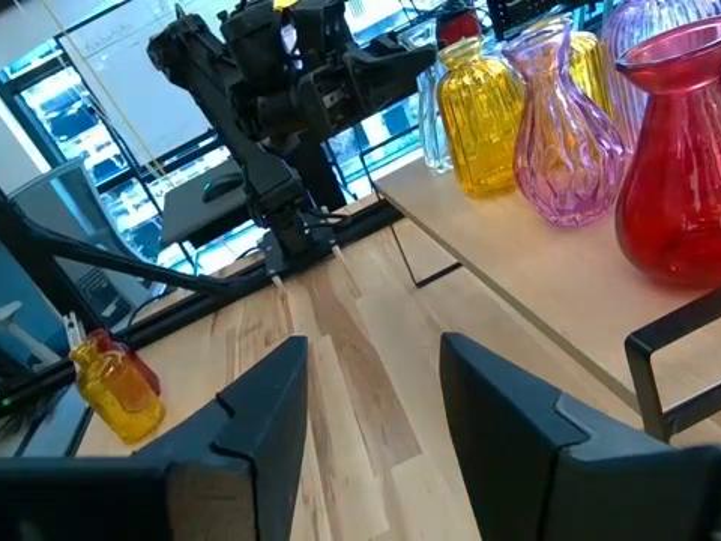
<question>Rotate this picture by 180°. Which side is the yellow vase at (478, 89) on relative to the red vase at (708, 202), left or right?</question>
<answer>Right</answer>
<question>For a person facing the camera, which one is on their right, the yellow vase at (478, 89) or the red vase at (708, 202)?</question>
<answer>The yellow vase</answer>
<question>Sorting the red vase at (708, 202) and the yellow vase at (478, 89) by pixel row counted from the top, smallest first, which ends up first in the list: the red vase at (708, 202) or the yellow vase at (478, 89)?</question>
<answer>The yellow vase</answer>
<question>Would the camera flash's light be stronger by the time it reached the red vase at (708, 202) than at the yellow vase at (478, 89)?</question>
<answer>Yes</answer>
